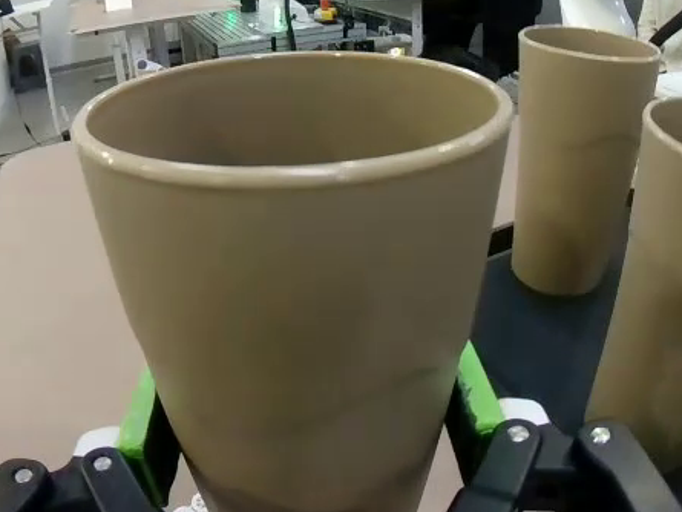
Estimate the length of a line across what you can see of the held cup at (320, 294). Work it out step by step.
True size: about 5.8 cm
Edge pixels: (122, 297), (477, 292)
Size in pixels = sqrt((477 - 122)^2 + (297 - 292)^2) = 355 px
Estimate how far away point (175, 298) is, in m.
0.074
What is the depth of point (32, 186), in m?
0.519
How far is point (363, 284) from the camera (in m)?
0.070
